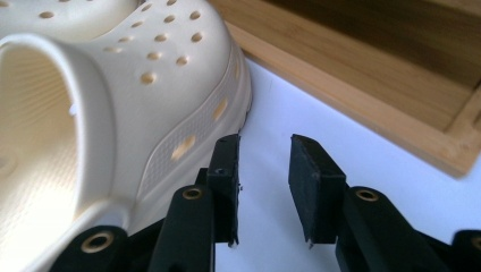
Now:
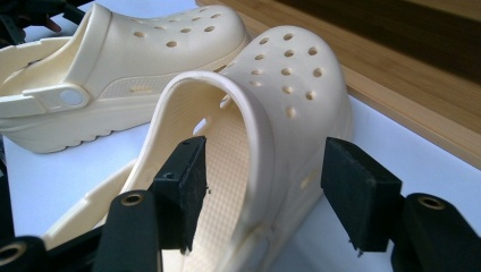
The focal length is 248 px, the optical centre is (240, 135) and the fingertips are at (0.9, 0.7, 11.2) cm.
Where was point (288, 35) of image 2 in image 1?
[172, 0]
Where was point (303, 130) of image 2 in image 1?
[164, 96]
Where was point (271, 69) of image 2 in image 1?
[144, 36]
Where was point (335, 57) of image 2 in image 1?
[221, 21]
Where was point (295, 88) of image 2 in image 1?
[165, 54]
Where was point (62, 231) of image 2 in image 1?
out of view
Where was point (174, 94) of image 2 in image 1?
[7, 64]
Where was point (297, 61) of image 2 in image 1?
[176, 27]
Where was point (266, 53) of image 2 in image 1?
[144, 20]
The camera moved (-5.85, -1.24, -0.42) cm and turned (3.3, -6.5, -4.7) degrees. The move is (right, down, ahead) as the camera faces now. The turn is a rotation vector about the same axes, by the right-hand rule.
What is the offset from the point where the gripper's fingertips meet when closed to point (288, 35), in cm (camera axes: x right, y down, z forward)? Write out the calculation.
Match in image 1: (172, 0)
Lens distortion: small
Without the rotation = (172, 0) rotated by (-3.3, 6.5, 4.7) degrees = (213, 17)
Disparity in x = 213 - 288 = -75 px
Pixels from centre = 213 - 240 = -27 px
Depth = (focal length * move right - pixels from centre * move ahead) / disparity = (248 * (-5.85) - (-27) * (-0.42)) / (-75) = (-1450.8 - 11.34) / (-75) = -1462.14 / (-75) = 19.5 cm
Right of the camera = (x - centre x) * depth / focal length = (288 - 240) * 19.5 / 248 = 3.8 cm
Down from the camera = (y - centre y) * depth / focal length = (35 - 135) * 19.5 / 248 = -7.9 cm
Offset = (right, down, depth) - fingertips = (3.8, -7.9, 19.5) - (0.9, 0.7, 11.2) = (2.9, -8.6, 8.3) cm
Would closing now pinch that exact spot? no
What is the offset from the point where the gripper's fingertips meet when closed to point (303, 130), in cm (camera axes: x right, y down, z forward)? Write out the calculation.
Match in image 1: (164, 96)
Lens distortion: small
Without the rotation = (164, 96) rotated by (-3.3, 6.5, 4.7) degrees = (197, 107)
Disparity in x = 197 - 303 = -106 px
Pixels from centre = 197 - 240 = -43 px
Depth = (focal length * move right - pixels from centre * move ahead) / disparity = (248 * (-5.85) - (-43) * (-0.42)) / (-106) = (-1450.8 - 18.06) / (-106) = -1468.86 / (-106) = 13.9 cm
Right of the camera = (x - centre x) * depth / focal length = (303 - 240) * 13.9 / 248 = 3.5 cm
Down from the camera = (y - centre y) * depth / focal length = (130 - 135) * 13.9 / 248 = -0.3 cm
Offset = (right, down, depth) - fingertips = (3.5, -0.3, 13.9) - (0.9, 0.7, 11.2) = (2.6, -1.0, 2.7) cm
Would closing now pinch that exact spot? no
